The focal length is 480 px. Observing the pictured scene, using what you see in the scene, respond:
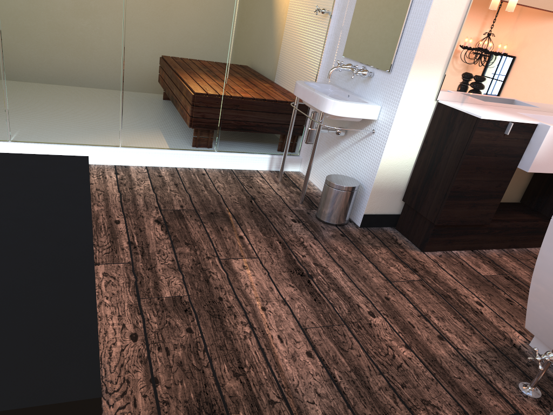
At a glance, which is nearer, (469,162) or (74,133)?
(469,162)

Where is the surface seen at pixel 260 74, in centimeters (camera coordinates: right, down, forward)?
(-11, -109, 342)

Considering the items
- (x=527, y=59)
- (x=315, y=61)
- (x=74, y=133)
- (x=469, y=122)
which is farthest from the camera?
(x=315, y=61)

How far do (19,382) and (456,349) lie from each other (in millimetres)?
1910

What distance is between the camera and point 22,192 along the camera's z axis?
39.8 inches

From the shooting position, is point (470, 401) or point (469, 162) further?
point (469, 162)

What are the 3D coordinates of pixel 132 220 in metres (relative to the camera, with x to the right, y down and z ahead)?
(-0.80, -0.04, 2.67)

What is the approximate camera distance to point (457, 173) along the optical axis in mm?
2626

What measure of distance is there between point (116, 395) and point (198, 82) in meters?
2.32

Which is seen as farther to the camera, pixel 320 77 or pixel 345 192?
pixel 320 77

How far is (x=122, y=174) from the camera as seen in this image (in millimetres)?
3248

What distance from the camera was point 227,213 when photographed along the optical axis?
296cm

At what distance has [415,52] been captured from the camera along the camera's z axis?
258 cm

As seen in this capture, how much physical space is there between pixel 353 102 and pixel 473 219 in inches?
39.5

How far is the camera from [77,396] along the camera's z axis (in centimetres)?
57

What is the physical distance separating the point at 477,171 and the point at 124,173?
7.36ft

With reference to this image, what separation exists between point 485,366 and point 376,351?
1.56 ft

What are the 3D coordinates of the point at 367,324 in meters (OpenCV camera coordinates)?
(0.41, 0.44, 2.15)

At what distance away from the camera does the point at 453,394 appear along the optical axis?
72.4 inches

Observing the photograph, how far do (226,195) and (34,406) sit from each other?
8.83 ft

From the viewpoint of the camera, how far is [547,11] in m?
2.71

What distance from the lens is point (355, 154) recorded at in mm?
3134

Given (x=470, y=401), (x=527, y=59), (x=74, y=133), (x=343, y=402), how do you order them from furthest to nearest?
(x=74, y=133) → (x=527, y=59) → (x=470, y=401) → (x=343, y=402)
